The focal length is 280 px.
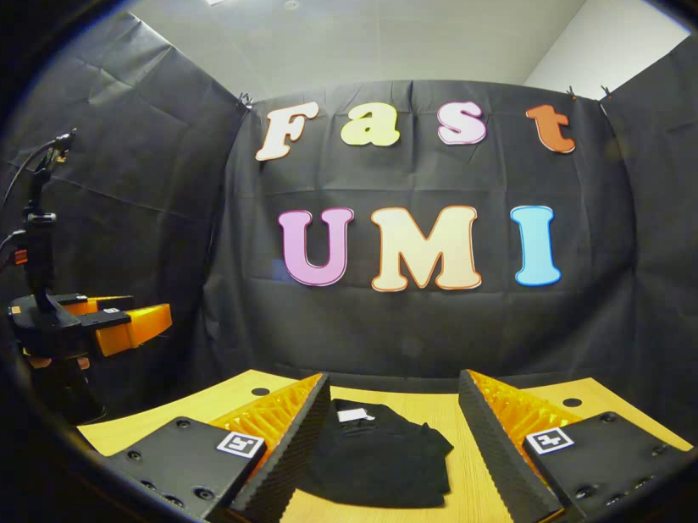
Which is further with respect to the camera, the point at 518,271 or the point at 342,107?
the point at 342,107

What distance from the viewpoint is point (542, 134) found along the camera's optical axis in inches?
30.72

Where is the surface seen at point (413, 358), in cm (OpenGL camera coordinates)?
(20.9, -36.5, -85.9)

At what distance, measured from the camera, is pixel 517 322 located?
763mm

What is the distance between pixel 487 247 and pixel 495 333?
32.3 cm

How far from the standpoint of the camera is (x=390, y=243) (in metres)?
0.91

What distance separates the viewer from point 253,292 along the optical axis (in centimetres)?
104.7

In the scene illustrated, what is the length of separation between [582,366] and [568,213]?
635 mm

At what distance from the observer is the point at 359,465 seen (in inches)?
14.24

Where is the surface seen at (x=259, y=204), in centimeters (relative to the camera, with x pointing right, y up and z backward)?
(-37.0, 26.6, -108.6)

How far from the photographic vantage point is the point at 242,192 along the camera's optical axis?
1.09m

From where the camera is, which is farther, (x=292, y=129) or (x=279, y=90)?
(x=279, y=90)

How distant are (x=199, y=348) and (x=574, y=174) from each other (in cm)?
164.7

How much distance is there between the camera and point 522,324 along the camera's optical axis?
0.76m

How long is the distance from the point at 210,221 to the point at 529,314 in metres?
1.27

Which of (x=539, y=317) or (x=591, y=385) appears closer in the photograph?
(x=591, y=385)

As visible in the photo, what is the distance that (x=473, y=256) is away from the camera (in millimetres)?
823
